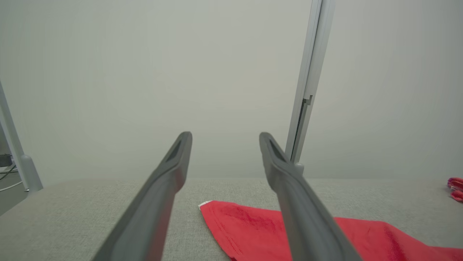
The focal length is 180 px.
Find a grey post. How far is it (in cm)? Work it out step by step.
Location: (311, 73)
Opposite edges: (298, 78), (318, 82)
Apparent size = √((318 − 298)² + (82 − 78)²) = 20 px
True size ≈ 7.0 cm
Depth = focal length × true size ÷ apparent size = 180 × 7.0 ÷ 20 = 63.0 cm
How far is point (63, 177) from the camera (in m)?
0.675
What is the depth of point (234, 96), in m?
0.590
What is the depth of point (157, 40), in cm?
52.3
